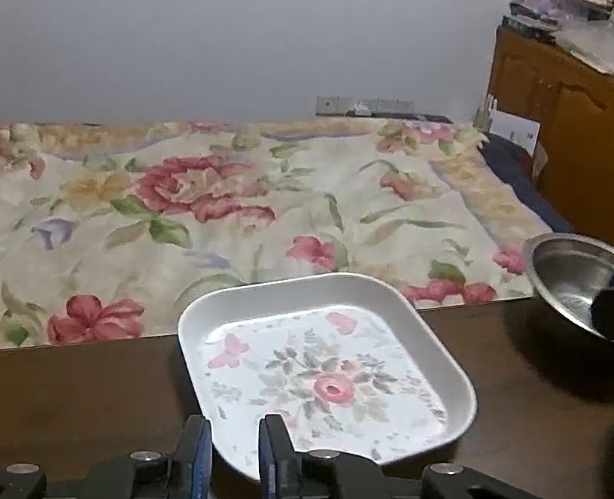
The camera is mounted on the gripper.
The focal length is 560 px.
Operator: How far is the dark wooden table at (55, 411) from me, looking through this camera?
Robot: 0.28m
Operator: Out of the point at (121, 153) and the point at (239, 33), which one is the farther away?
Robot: The point at (239, 33)
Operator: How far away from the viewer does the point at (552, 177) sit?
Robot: 1.93m
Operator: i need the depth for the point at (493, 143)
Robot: 1.41m
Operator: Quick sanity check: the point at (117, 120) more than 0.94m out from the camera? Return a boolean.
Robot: True
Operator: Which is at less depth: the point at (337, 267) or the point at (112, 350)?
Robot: The point at (112, 350)
